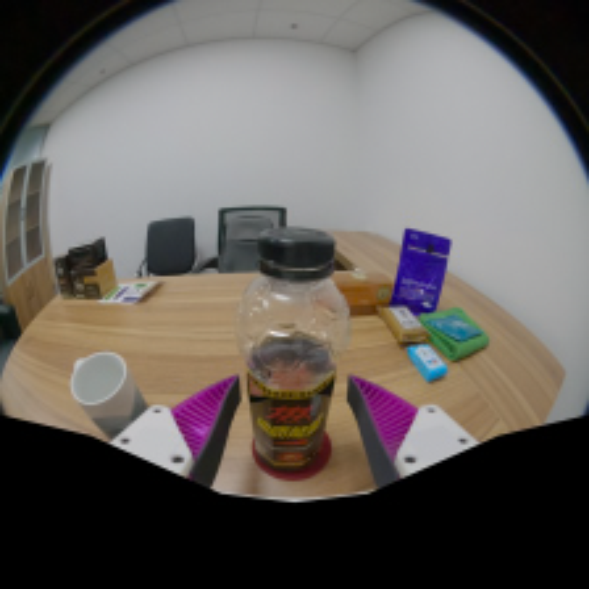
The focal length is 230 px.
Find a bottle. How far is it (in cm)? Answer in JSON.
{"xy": [293, 322], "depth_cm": 10.6}
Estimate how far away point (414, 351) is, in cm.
35.6
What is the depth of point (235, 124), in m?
1.306
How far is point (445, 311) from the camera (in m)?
0.464
